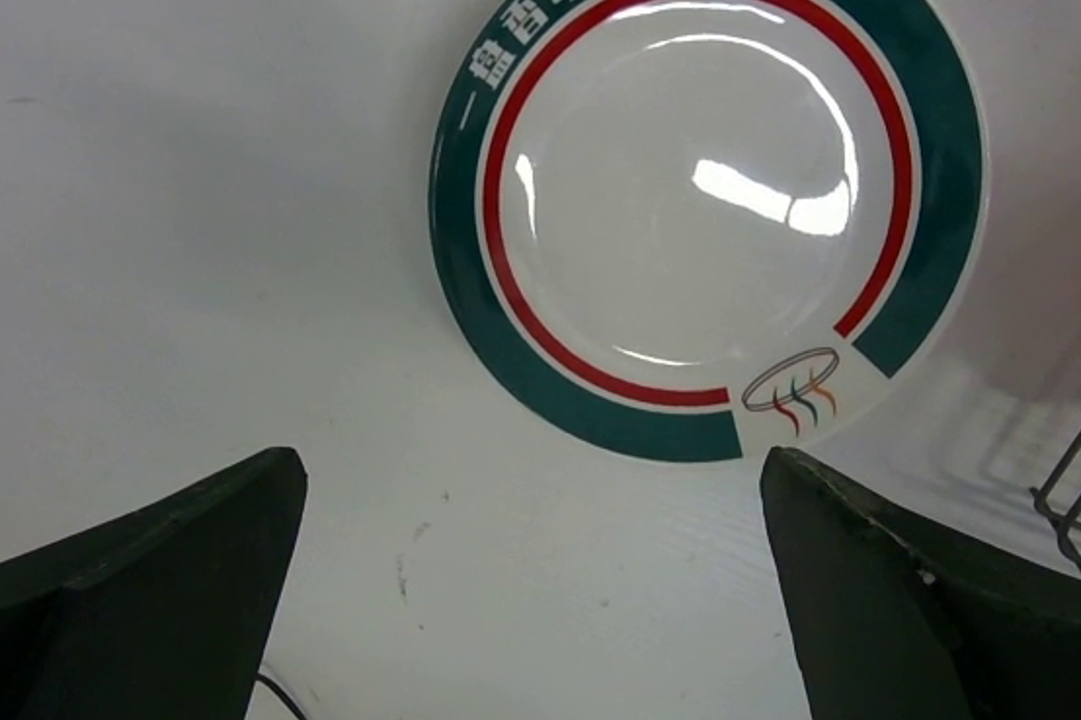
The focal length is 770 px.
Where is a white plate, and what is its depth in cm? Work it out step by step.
Pixel: (711, 164)
Edges: (432, 183), (982, 183)
Apparent size = 982 − 432 = 550 px
True size ≈ 19.5 cm
Depth = focal length × true size / apparent size = 770 × 19.5 / 550 = 27.3 cm
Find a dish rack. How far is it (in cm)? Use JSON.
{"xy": [1066, 518], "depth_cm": 33.7}
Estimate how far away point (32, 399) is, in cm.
33.6
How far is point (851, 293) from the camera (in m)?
0.294
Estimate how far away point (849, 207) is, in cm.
28.7
